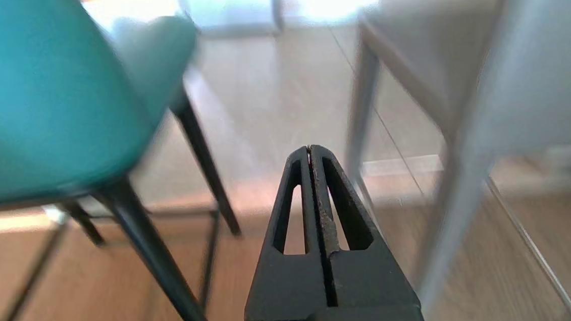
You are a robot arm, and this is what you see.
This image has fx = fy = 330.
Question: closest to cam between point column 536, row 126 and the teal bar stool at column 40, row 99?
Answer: teal bar stool at column 40, row 99

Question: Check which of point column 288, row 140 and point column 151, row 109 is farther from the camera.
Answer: point column 288, row 140

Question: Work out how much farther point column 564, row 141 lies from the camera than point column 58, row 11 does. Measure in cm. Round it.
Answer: 12

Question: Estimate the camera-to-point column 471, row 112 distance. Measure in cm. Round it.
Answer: 32

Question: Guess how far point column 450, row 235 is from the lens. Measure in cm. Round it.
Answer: 43

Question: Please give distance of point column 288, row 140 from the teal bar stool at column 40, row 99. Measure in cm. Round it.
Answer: 107

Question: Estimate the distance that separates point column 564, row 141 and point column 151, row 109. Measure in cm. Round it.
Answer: 44

